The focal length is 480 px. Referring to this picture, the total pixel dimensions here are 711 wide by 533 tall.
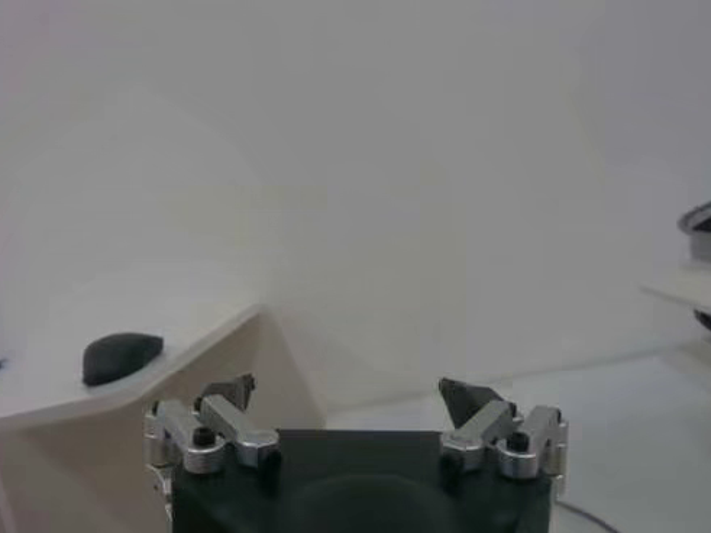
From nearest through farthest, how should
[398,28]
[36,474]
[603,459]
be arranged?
[603,459] → [398,28] → [36,474]

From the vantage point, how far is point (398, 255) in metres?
0.690

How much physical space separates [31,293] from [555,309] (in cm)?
84.5

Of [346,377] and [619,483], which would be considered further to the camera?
[346,377]

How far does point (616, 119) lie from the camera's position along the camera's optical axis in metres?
0.627

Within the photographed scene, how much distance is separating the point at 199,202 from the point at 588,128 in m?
0.551

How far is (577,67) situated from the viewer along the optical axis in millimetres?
621

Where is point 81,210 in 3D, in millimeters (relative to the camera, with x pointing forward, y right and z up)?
(749, -445, 90)

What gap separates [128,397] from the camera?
425 millimetres

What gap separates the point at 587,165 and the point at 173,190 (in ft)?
1.928

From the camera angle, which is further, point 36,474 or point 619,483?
point 36,474

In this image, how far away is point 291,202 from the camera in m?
0.698

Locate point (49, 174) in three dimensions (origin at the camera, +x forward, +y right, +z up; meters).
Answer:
(0.743, -0.495, 0.149)

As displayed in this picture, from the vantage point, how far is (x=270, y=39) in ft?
2.164

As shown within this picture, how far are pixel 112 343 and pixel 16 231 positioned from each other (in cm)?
46.6

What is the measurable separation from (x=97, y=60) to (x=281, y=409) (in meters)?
0.606

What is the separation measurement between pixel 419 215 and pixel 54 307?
2.081 ft

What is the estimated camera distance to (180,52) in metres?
0.679

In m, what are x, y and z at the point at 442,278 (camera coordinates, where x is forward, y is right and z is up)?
(0.687, 0.122, -0.018)

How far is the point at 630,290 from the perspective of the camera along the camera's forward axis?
0.657 m

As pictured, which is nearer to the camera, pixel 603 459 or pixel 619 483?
pixel 619 483

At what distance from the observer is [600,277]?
660mm

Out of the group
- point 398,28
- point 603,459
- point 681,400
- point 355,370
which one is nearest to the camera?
point 603,459
